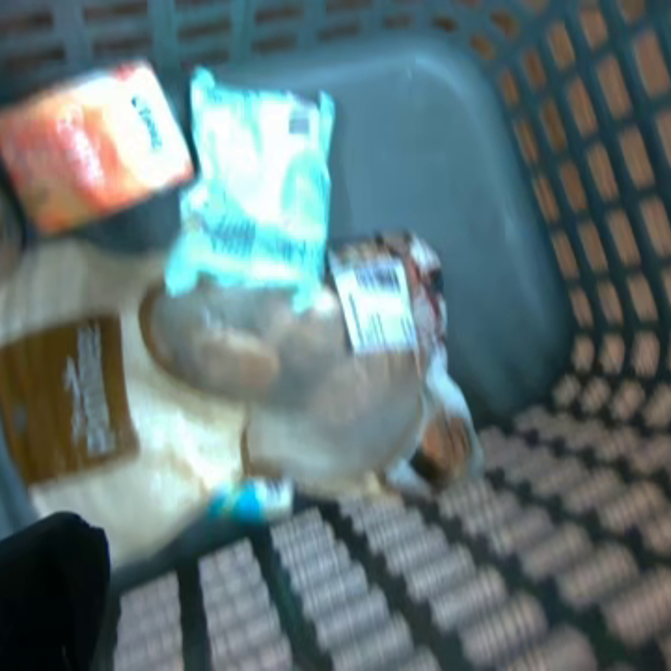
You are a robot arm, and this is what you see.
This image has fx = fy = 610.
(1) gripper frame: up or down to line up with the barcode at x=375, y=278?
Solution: down
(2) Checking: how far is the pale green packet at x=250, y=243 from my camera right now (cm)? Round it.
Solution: 30
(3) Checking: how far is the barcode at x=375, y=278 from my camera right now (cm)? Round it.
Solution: 32
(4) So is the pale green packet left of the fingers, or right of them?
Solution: left
